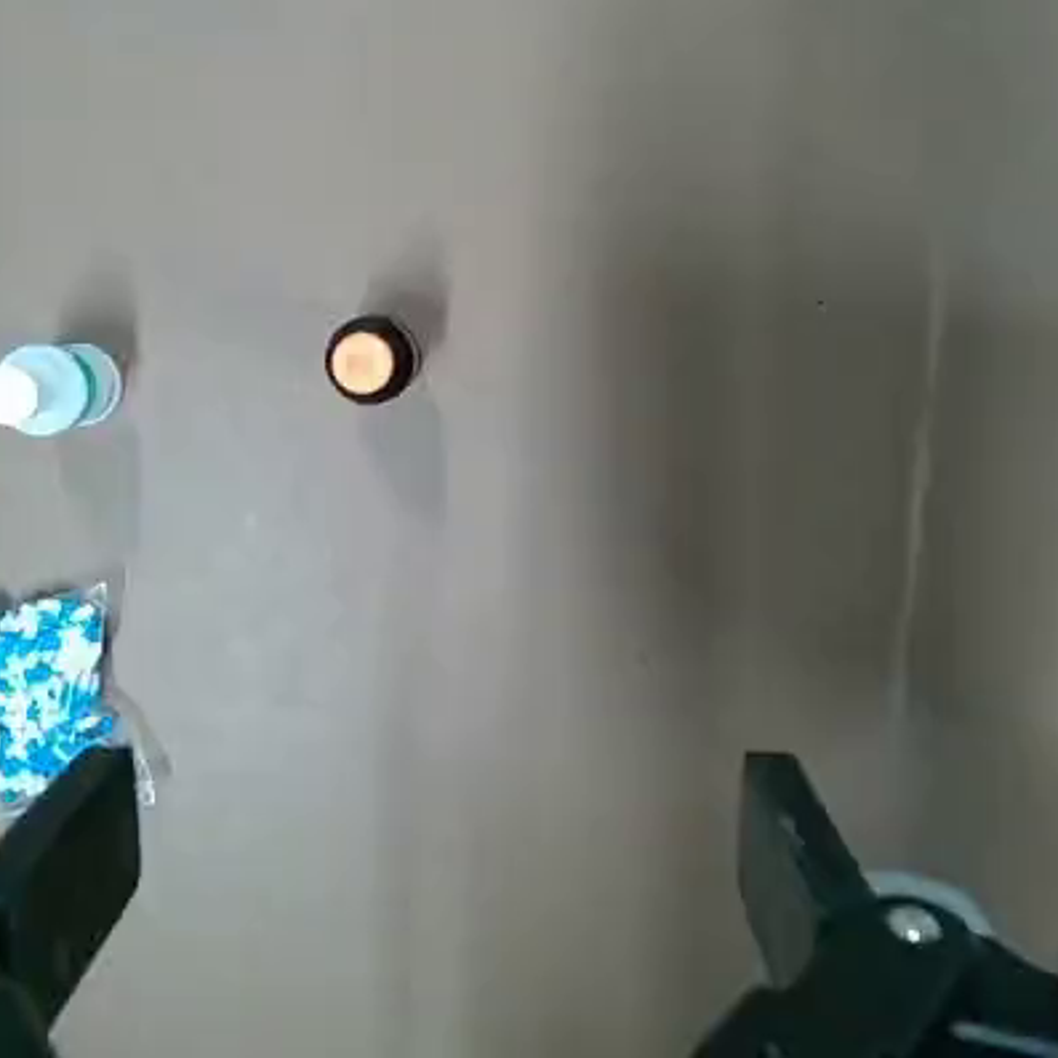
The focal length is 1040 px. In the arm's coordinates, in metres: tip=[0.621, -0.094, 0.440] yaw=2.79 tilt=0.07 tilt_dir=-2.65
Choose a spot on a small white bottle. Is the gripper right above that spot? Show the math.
Small white bottle: pixel (49, 390)
Going straight down, the gripper lands at: (461, 466)
Offset right in the image: about -0.201 m
Offset up in the image: about 0.048 m
Image right, in the arm's axes = (cos(yaw), sin(yaw)) = (cos(2.79), sin(2.79)) = (-0.939, 0.344)
Image up, in the arm's axes = (-sin(yaw), cos(yaw)) = (-0.344, -0.939)
Move = offset right * image right + offset up * image up = -0.201 * (-0.939, 0.344) + 0.048 * (-0.344, -0.939) = (0.172, -0.114) m
Target = tip + move = (0.621, -0.094) + (0.172, -0.114) = (0.793, -0.208) m
Length of the move = sqrt(0.172^2 + (-0.114)^2) = 0.206 m
Lined up (within 0.02 m)? 0.206 >= 0.02, so no
